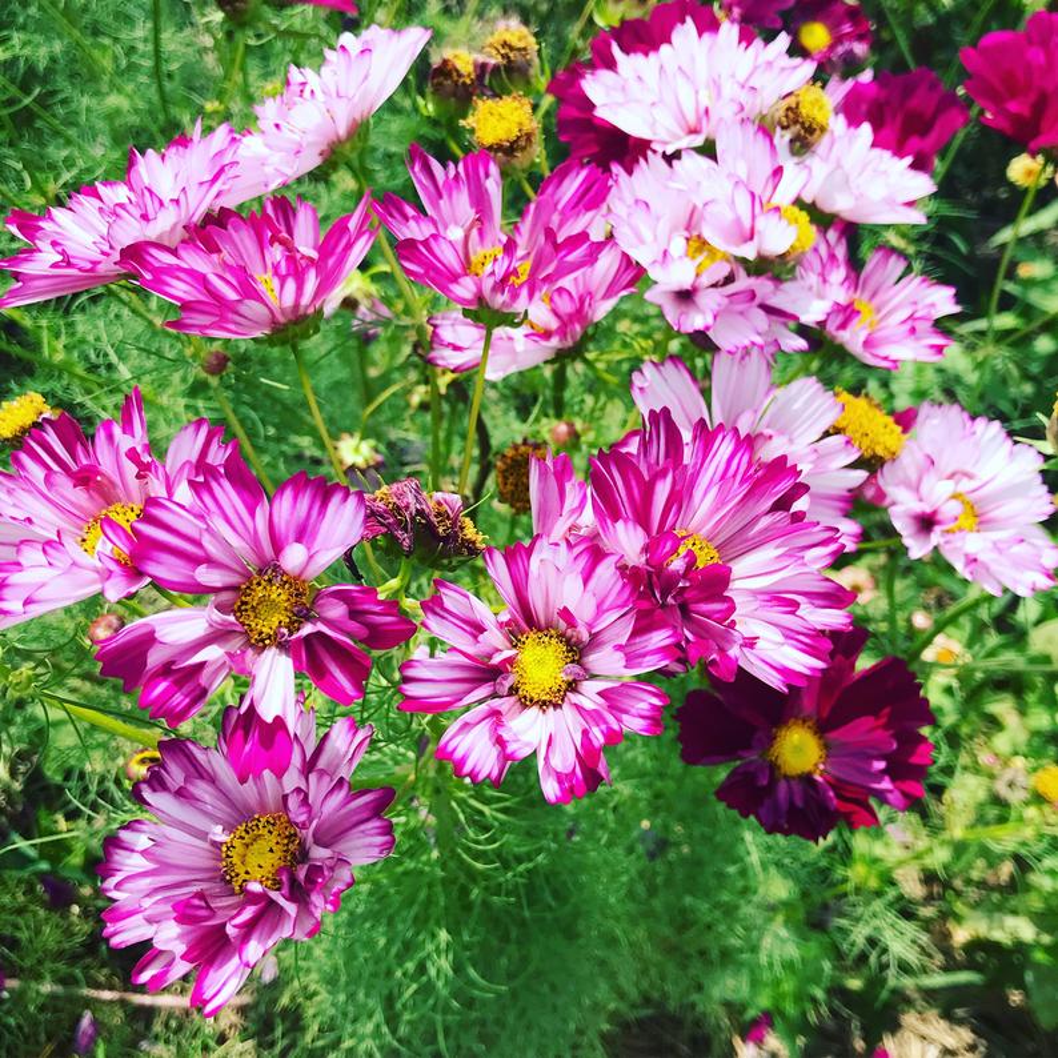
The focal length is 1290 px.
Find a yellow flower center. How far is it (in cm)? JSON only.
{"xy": [260, 850], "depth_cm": 30.8}
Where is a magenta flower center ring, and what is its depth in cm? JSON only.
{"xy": [542, 668], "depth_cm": 28.5}
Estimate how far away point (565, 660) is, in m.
0.287
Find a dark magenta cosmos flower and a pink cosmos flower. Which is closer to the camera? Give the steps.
Dark magenta cosmos flower: pixel (814, 744), depth ≈ 38.1 cm
Pink cosmos flower: pixel (252, 598), depth ≈ 27.6 cm
Depths: 27.6 < 38.1
Closer to the camera: pink cosmos flower
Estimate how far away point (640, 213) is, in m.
0.324
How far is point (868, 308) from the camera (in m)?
0.387
